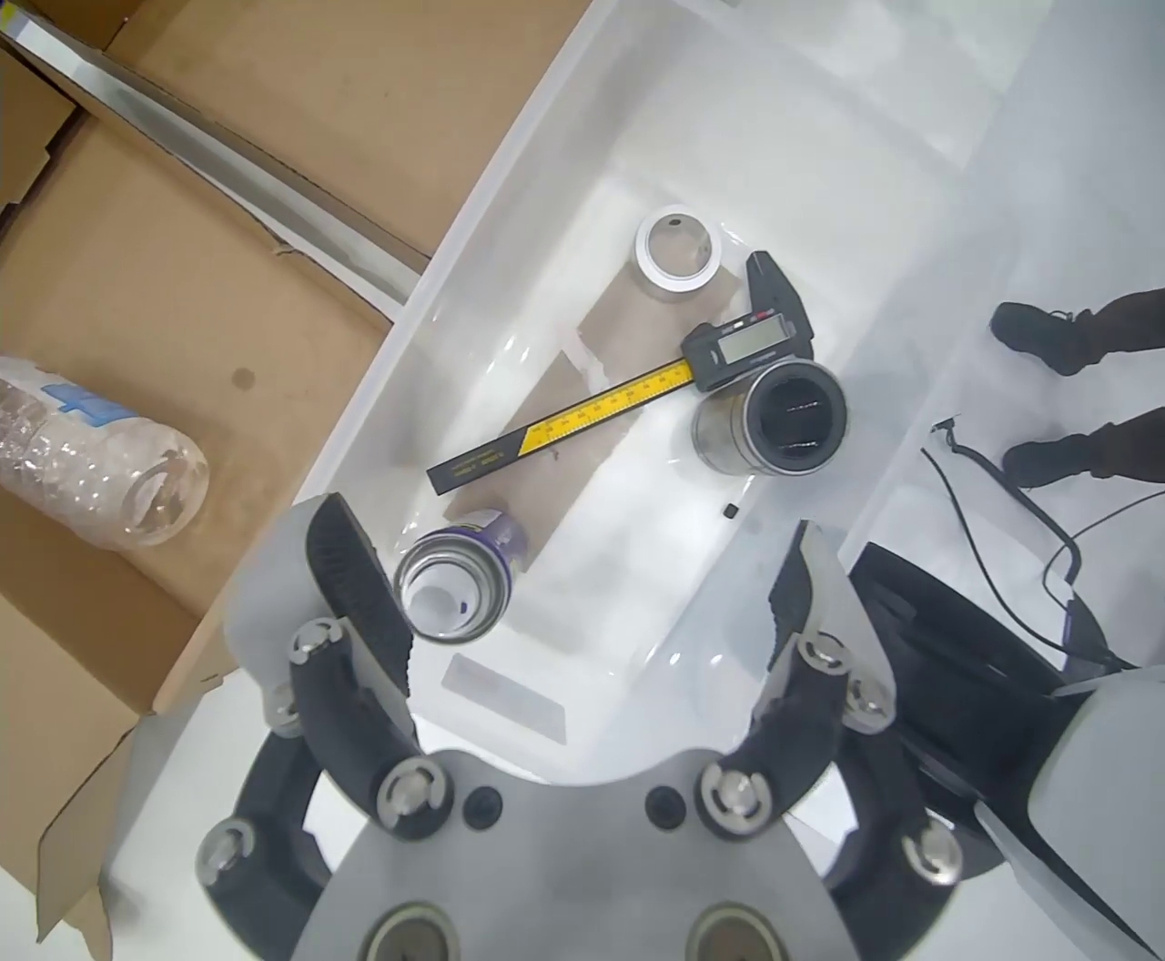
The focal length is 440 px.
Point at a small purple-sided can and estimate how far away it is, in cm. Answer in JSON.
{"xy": [460, 583], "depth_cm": 15.2}
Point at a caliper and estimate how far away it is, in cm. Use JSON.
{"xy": [599, 410], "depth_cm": 25.0}
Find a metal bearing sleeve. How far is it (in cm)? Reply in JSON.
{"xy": [772, 420], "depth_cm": 19.9}
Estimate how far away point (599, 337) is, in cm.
25.4
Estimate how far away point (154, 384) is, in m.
0.24
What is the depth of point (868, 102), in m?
0.25
